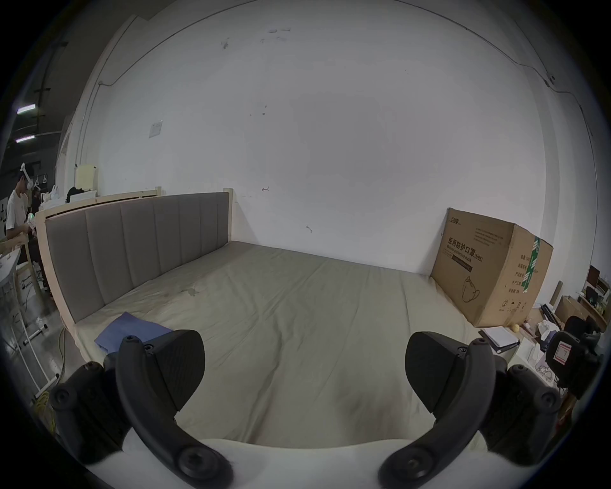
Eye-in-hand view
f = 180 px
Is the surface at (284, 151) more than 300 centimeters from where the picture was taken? No
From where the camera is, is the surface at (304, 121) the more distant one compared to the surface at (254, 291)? Yes
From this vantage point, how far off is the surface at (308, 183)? 111.0 centimeters
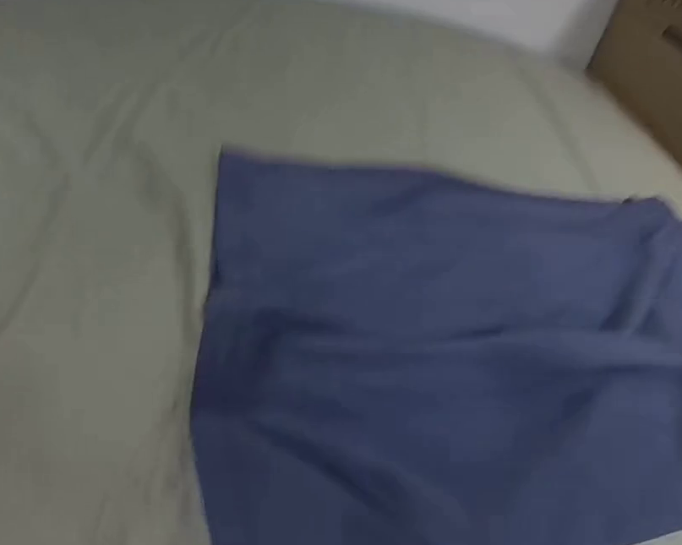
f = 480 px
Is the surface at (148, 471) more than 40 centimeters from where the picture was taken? No
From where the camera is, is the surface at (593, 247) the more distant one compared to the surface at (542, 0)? No
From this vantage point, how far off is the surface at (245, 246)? 31.1 centimeters
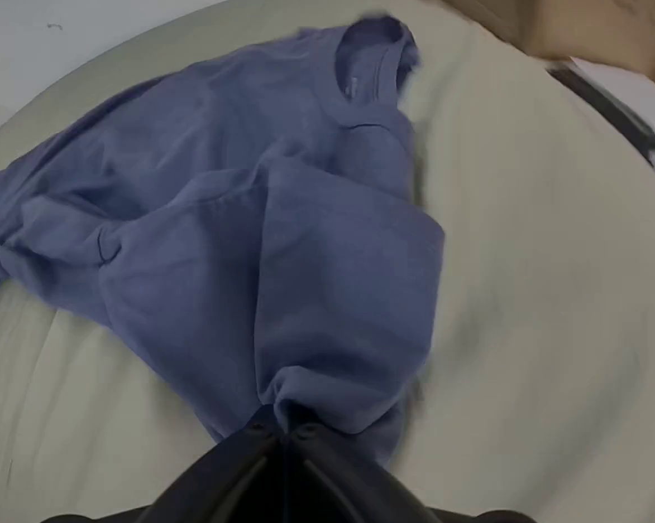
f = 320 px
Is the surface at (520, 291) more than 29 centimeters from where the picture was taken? No
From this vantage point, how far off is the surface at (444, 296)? 13.5 centimeters
